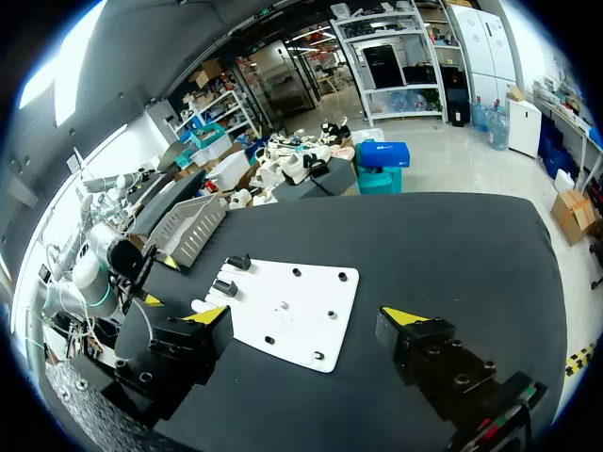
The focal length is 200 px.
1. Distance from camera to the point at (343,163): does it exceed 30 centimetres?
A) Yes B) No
A
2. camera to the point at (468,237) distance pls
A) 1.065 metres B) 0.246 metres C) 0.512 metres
B
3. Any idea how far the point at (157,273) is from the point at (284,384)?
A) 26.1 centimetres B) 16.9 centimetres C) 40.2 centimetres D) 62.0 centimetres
D
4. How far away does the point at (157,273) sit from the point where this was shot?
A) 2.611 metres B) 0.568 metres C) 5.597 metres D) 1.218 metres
B
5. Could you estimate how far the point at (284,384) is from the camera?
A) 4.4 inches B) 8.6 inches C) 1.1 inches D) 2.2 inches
B
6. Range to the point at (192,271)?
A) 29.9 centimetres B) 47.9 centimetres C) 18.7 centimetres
B
